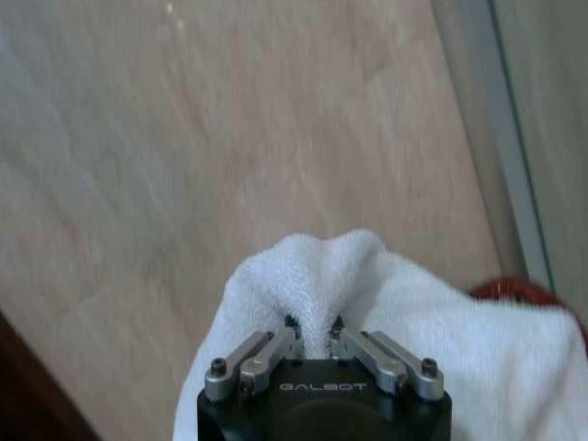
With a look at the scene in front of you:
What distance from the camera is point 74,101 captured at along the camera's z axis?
0.347 meters

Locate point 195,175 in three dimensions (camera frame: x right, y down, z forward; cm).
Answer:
(-11.7, -4.0, 37.4)

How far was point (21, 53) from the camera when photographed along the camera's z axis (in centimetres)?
33.3

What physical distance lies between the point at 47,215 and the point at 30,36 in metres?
0.145

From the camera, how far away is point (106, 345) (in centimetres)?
40.1

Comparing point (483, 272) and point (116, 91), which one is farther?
point (483, 272)

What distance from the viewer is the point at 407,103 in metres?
0.383

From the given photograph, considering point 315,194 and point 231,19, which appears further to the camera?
point 315,194

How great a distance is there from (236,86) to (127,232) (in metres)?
0.184

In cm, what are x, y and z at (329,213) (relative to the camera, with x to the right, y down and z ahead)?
(4.4, -0.6, 39.4)

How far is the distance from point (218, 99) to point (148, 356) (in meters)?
0.260

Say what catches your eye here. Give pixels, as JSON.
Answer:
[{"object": "towel", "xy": [322, 284]}]

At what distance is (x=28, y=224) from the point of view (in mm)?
364

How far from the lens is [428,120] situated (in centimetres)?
38.8

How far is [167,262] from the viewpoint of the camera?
15.31 inches

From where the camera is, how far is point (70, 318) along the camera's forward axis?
0.390m

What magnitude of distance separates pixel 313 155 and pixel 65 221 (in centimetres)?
29.8
